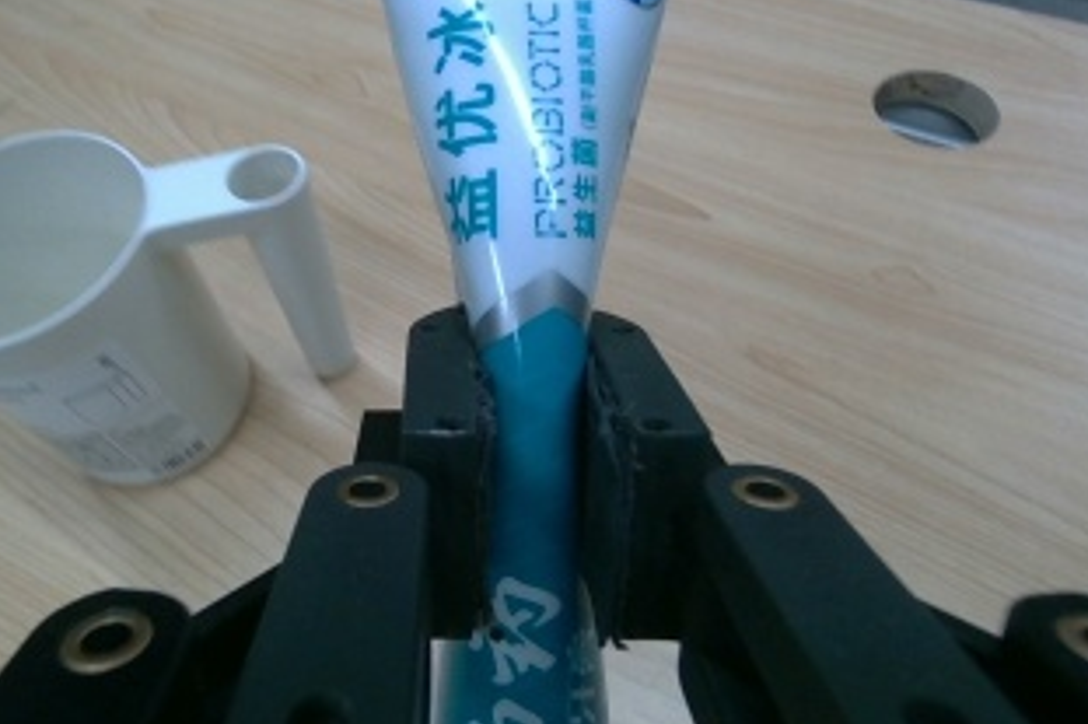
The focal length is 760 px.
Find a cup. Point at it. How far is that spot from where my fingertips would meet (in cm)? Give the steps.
Where the fingertips would meet: pixel (513, 366), depth ≈ 11.2 cm
Cup: pixel (36, 281), depth ≈ 24.5 cm
Forward = object depth − fingertip depth = 24.5 − 11.2 = 13.3 cm
Right of the fingertips ≈ -14.4 cm
Down from the fingertips ≈ -1.9 cm
Straight-line distance = √(forward² + right² + down²) = √(13.3² + (-14.4)² + (-1.9)²) = 19.7 cm
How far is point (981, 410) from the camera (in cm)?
24.9
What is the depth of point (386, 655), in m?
0.051
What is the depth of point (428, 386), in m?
0.085
